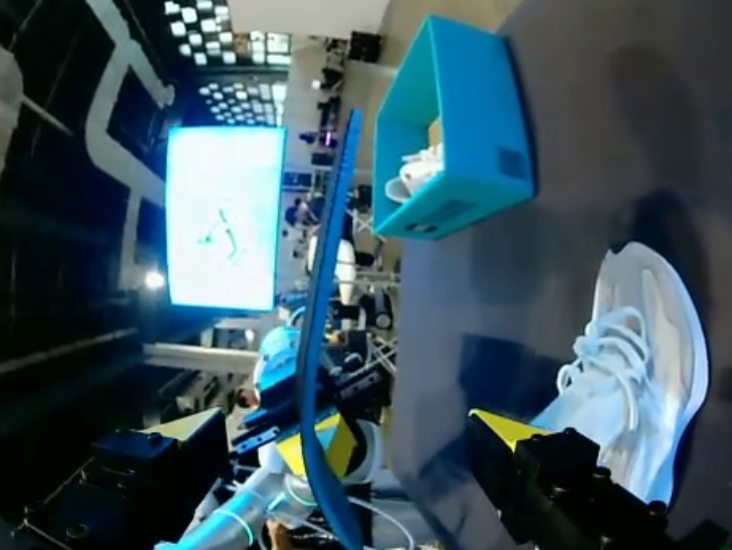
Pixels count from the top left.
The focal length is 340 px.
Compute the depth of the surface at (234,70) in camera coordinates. Estimated at 560.2 cm.
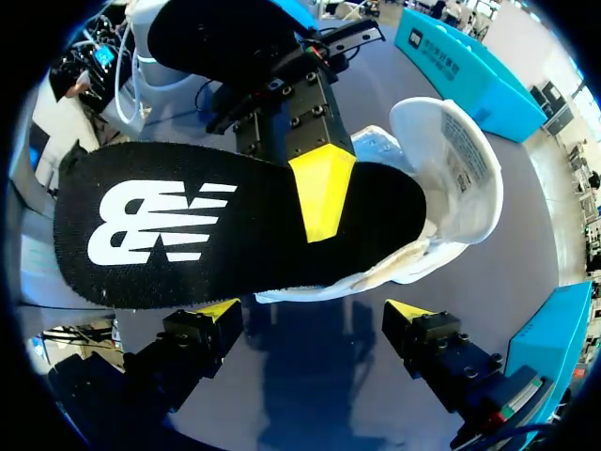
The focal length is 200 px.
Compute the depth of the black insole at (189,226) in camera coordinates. Estimated at 4.8 cm.
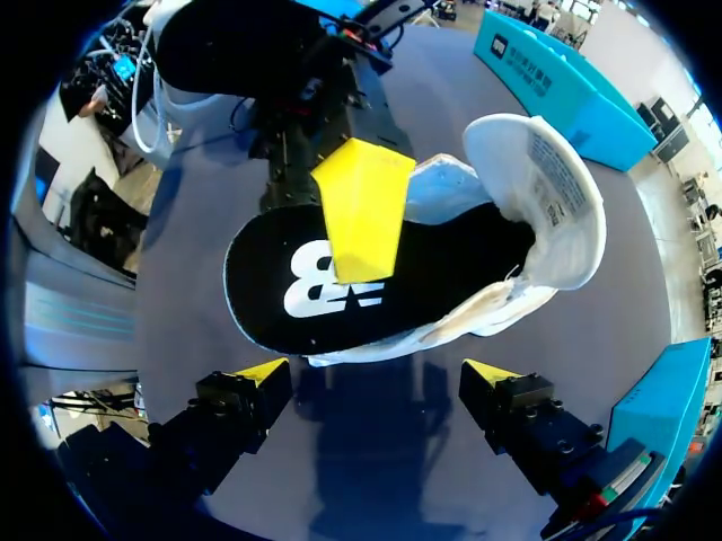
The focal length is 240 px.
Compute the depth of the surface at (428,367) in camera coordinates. Estimated at 19.1 cm.
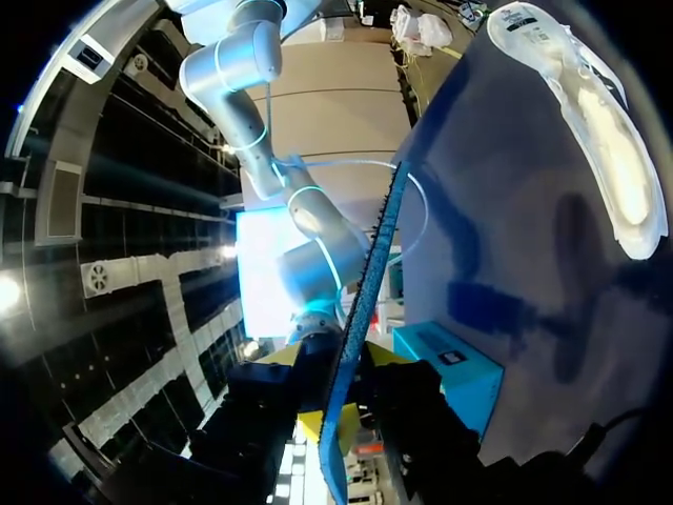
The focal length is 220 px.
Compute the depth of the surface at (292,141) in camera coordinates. Estimated at 196.2 cm.
